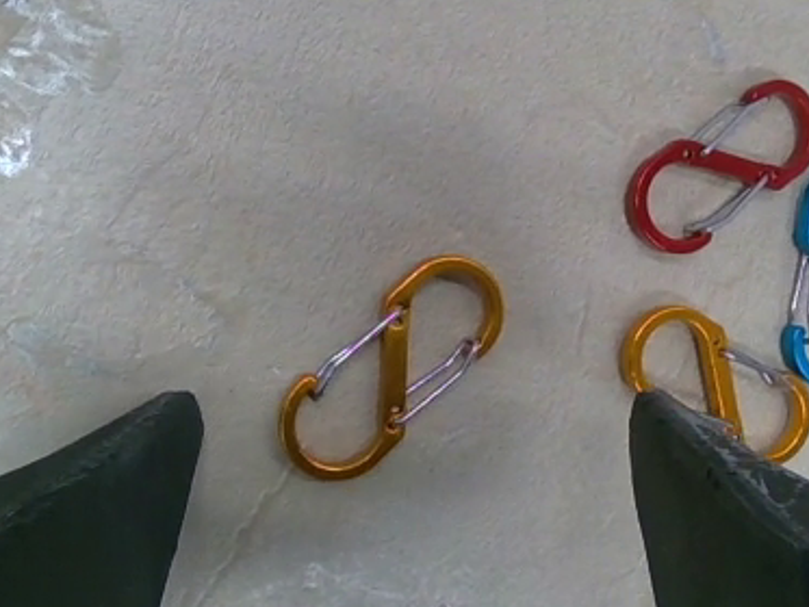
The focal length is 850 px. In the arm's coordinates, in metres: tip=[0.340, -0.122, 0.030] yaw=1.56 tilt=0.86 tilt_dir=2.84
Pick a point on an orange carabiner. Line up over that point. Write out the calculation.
Orange carabiner: pixel (450, 267)
Going straight down, the gripper lands at: (389, 396)
Error right in the image ≈ 0.012 m
Error up in the image ≈ 0.025 m
Image right, in the arm's axes = (cos(yaw), sin(yaw)) = (cos(1.56), sin(1.56)) = (0.011, 1.000)
Image up, in the arm's axes = (-sin(yaw), cos(yaw)) = (-1.000, 0.011)
Move = error right × image right + error up × image up = 0.012 × (0.011, 1.000) + 0.025 × (-1.000, 0.011) = (-0.025, 0.012) m
Target = tip + move = (0.340, -0.122) + (-0.025, 0.012) = (0.315, -0.110) m
Distance to move = √((-0.025)² + 0.012²) = 0.028 m
Lined up to begin with (within 0.02 m)? 0.028 ≥ 0.02, so no
